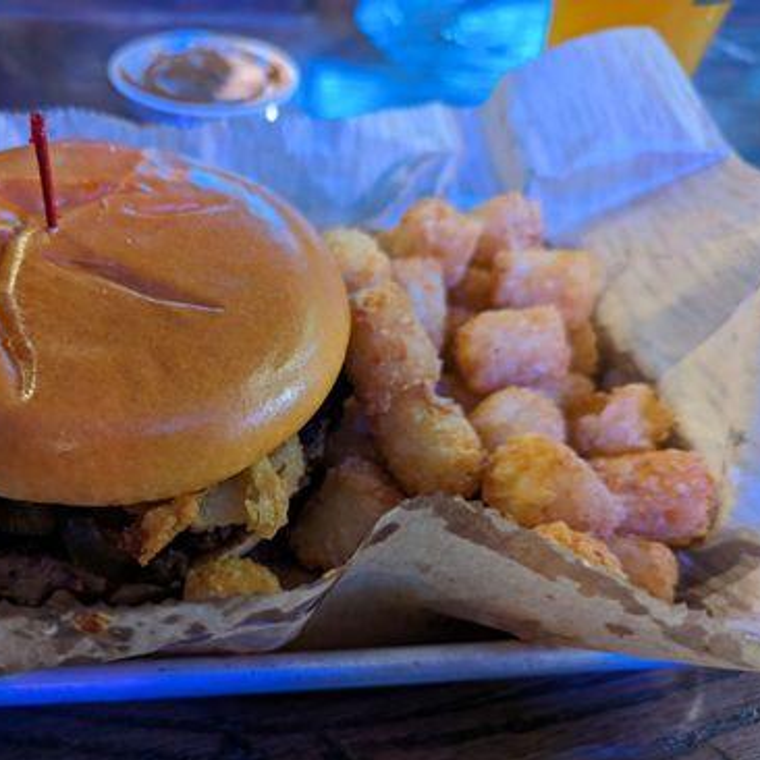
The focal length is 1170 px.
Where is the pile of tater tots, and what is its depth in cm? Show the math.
Position in the image: (499, 397)
Endpoints: (329, 243), (677, 567)
Apparent size = sqrt((677 - 329)**2 + (567 - 243)**2) = 475 px
Physical size ~ 11.4 cm
Distance = focal length * physical size / apparent size = 1170 * 11.4 / 475 = 28.1 cm
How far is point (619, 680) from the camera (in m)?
0.24
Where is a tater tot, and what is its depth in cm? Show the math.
Position in the image: (549, 486)
Endpoints: (489, 462), (621, 516)
Apparent size = sqrt((621 - 489)**2 + (516 - 462)**2) = 143 px
Physical size ~ 3.1 cm
Distance = focal length * physical size / apparent size = 1170 * 3.1 / 143 = 25.4 cm
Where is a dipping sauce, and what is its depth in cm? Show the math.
Position in the image: (202, 73)
Endpoints: (109, 69), (297, 77)
Apparent size = sqrt((297 - 109)**2 + (77 - 69)**2) = 188 px
Physical size ~ 7.0 cm
Distance = focal length * physical size / apparent size = 1170 * 7.0 / 188 = 43.6 cm
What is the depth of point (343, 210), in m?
0.38
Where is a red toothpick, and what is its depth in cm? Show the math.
Position in the image: (44, 167)
Endpoints: (36, 113), (55, 229)
Apparent size = sqrt((55 - 36)**2 + (229 - 113)**2) = 118 px
Physical size ~ 2.3 cm
Distance = focal length * physical size / apparent size = 1170 * 2.3 / 118 = 22.8 cm
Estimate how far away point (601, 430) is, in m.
0.29
